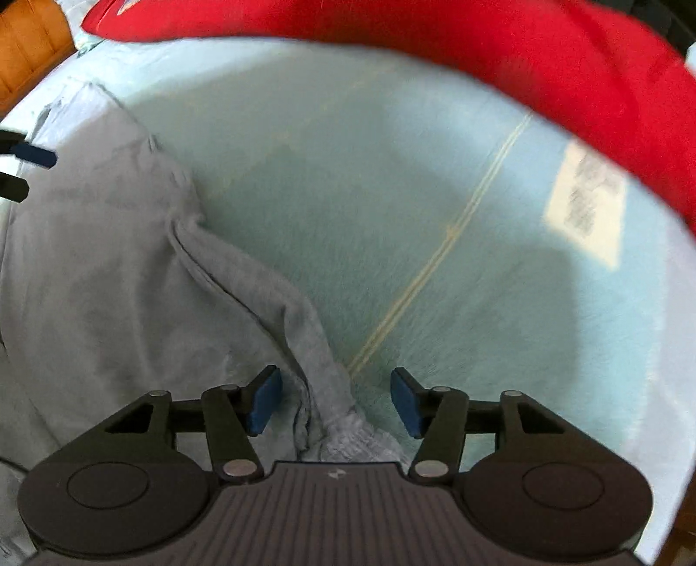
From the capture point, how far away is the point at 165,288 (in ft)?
0.594

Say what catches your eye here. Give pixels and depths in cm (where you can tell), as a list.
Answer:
- headboard (26, 47)
- blue sheet (391, 209): 21.7 cm

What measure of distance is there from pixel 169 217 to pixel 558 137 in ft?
1.221

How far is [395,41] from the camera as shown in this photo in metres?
0.298

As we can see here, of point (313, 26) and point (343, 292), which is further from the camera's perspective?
point (313, 26)

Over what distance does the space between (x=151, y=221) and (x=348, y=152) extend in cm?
16.6

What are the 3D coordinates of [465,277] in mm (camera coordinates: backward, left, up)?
(-193, -81, 13)

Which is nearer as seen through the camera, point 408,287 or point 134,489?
point 134,489

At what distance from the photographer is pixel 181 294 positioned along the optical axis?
0.581 feet

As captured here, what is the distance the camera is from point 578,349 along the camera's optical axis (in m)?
0.167

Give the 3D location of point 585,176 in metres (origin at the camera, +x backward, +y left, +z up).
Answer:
(-0.225, -0.237, 0.116)

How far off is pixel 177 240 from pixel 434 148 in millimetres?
211

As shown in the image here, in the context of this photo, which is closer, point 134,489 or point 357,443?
point 134,489

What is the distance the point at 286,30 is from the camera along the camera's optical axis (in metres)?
0.339

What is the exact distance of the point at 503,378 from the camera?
0.166 metres

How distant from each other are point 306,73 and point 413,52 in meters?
0.134

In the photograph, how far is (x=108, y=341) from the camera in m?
0.166

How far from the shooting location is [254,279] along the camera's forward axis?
168 mm
